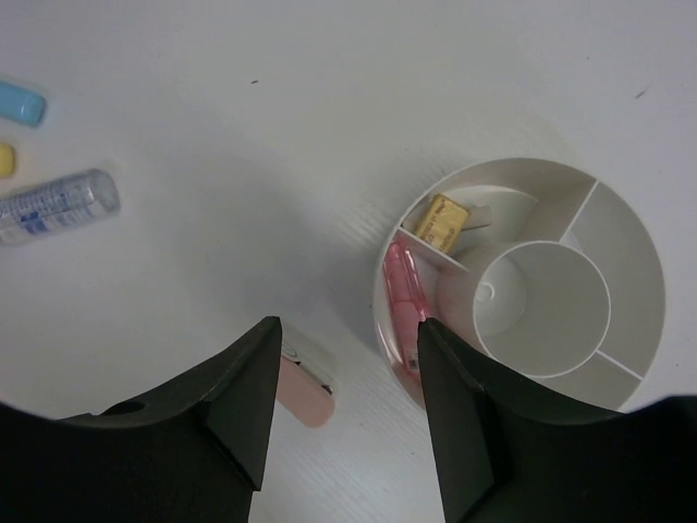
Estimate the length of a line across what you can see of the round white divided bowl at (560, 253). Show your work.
Real size ≈ 14.3 cm
Opposite edges: (376, 281), (663, 284)
Apparent size = √((663 - 376)² + (284 - 281)²) = 287 px
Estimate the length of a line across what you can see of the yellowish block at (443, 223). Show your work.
Real size ≈ 2.1 cm
Opposite edges: (426, 214), (458, 232)
Apparent size = √((458 - 426)² + (232 - 214)²) = 37 px
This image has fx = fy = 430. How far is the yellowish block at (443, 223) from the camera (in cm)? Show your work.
Depth = focal length × real size / apparent size = 430 × 2.1 / 37 = 24.4 cm
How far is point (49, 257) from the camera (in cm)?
30.4
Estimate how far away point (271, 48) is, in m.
0.302
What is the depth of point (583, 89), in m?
0.303
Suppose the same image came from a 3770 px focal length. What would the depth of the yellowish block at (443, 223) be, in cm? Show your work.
Depth = focal length × real size / apparent size = 3770 × 2.1 / 37 = 214.0 cm
